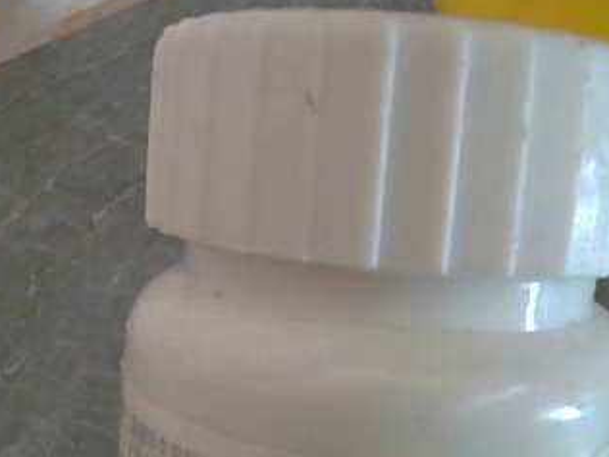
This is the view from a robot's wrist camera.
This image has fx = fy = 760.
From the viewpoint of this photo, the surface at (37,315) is 35.3 cm away.
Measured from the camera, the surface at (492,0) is 10.2 cm away.
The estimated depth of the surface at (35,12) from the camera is 51.2 cm.
